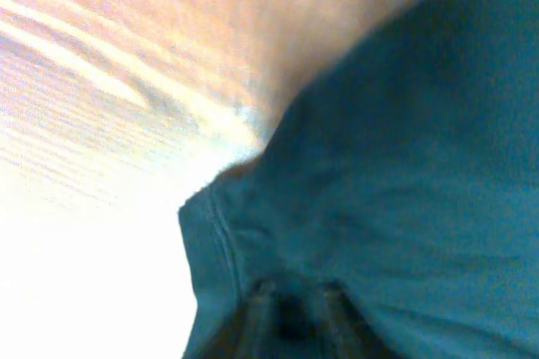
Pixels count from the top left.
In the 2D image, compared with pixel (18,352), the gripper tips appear higher.
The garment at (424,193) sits 90 mm from the gripper's fingertips.
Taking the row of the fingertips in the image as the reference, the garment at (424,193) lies above it.
